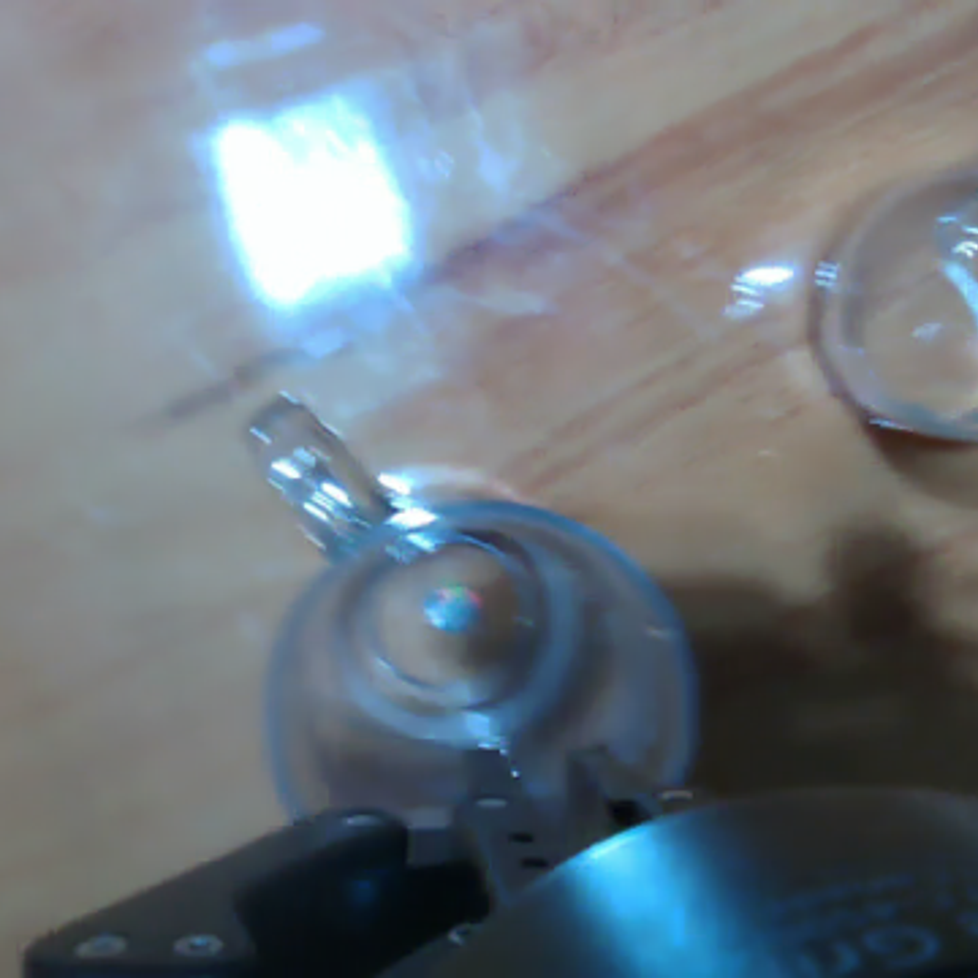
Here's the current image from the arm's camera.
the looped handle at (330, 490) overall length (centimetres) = 5.0
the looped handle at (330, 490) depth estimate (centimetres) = 38.9
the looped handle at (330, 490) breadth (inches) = 1.0
